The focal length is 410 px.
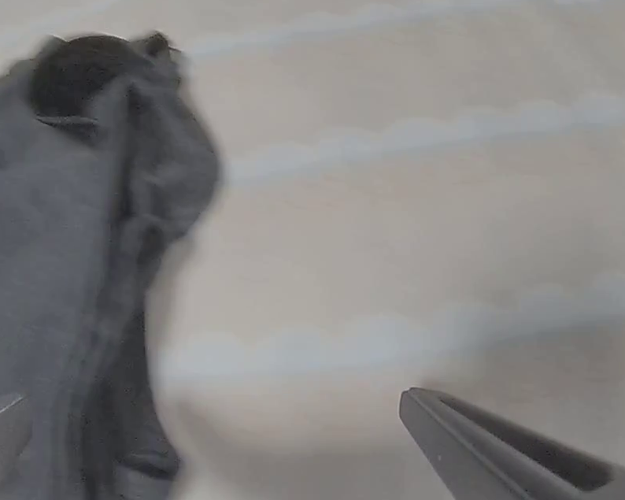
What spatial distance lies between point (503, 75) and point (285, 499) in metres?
0.185

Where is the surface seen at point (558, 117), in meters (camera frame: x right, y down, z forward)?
(0.107, -0.052, 0.162)

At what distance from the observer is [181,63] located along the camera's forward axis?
18.7 centimetres

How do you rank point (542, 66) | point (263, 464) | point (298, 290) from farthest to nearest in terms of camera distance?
point (542, 66), point (298, 290), point (263, 464)

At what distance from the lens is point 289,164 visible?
0.163 m

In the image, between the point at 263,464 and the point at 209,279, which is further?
the point at 209,279

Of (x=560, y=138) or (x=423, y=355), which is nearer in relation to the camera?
(x=423, y=355)

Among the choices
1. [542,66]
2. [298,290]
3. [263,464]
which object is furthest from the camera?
[542,66]

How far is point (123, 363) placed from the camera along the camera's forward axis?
5.23 inches

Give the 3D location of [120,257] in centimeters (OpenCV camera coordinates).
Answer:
(-6.9, 0.4, 13.9)

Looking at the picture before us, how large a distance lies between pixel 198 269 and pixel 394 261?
0.233 feet

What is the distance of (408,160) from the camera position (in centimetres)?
16.0

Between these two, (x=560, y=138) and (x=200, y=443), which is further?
(x=560, y=138)

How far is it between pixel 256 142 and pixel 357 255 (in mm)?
64

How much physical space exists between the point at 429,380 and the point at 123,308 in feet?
0.346

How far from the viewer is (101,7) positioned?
0.699 ft

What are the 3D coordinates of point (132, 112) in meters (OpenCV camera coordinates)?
(-0.075, -0.058, 0.155)

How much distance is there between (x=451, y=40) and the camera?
18.1cm

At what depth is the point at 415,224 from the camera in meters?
0.150

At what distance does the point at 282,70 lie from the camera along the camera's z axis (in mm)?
181

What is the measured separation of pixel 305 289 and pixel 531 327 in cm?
7.7

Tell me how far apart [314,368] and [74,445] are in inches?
3.28

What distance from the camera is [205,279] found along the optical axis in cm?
14.8
